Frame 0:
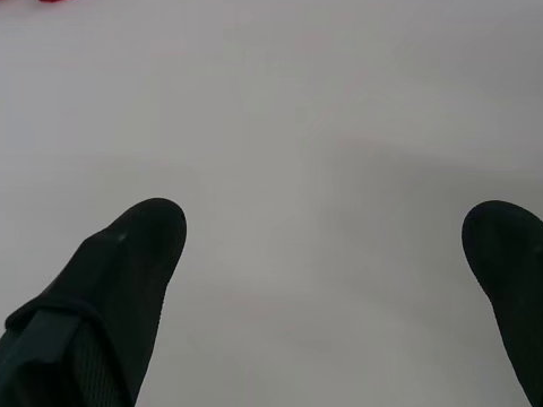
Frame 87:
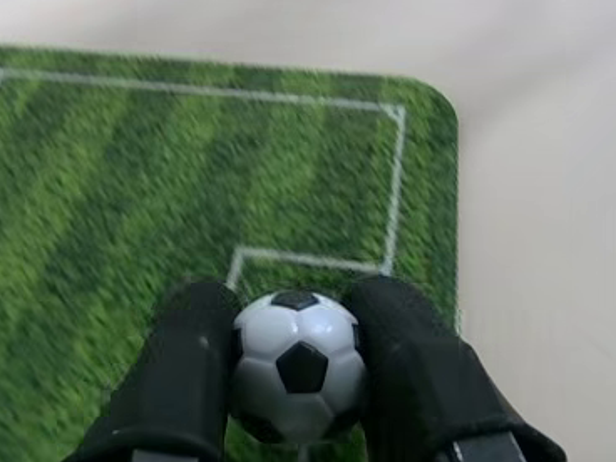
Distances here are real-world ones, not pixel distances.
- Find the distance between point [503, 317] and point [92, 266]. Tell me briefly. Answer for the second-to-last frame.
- As the crow flies, point [503, 317] to point [92, 266] is 3.0 inches.
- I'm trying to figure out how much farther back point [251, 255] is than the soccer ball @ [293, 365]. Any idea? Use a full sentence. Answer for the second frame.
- Relative to the camera, point [251, 255] is deeper than the soccer ball @ [293, 365] by 2.1 inches.
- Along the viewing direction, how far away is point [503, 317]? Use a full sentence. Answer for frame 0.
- Seen from the camera, point [503, 317] lies at a depth of 3.3 inches.
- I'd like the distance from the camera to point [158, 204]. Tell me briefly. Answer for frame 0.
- The range from the camera to point [158, 204] is 3.9 inches.
